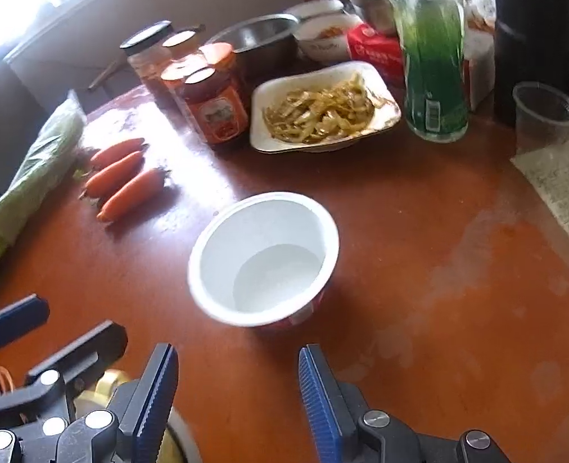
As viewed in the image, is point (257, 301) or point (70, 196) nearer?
point (257, 301)

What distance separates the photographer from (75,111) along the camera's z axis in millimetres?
539

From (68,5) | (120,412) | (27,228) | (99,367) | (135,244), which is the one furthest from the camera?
(68,5)

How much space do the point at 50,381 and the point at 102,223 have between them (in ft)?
1.182

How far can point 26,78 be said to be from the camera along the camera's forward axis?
42.35 inches

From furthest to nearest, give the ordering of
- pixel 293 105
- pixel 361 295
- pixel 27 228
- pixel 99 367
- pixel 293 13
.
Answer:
pixel 293 13 > pixel 27 228 > pixel 293 105 > pixel 361 295 > pixel 99 367

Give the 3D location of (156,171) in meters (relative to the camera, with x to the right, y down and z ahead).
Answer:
(-0.152, -0.075, 0.394)

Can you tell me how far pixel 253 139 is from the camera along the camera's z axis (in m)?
0.363

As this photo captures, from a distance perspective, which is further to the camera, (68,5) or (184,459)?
(68,5)

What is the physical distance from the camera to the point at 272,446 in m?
0.203

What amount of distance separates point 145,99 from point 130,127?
0.108 meters

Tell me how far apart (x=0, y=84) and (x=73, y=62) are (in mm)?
322

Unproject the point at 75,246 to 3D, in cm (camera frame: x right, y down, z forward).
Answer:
(-27.7, 1.5, 40.2)

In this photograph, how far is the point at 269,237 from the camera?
0.293 metres

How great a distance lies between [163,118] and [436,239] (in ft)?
1.552

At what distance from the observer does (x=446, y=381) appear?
0.658ft

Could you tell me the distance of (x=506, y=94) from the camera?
30.7cm

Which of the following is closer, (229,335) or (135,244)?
(229,335)

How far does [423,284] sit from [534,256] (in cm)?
10.5

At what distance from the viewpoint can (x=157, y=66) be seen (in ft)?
1.671

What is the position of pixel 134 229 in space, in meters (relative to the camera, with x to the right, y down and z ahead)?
(-0.175, -0.004, 0.380)

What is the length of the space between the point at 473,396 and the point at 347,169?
239mm

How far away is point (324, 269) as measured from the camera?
0.218m
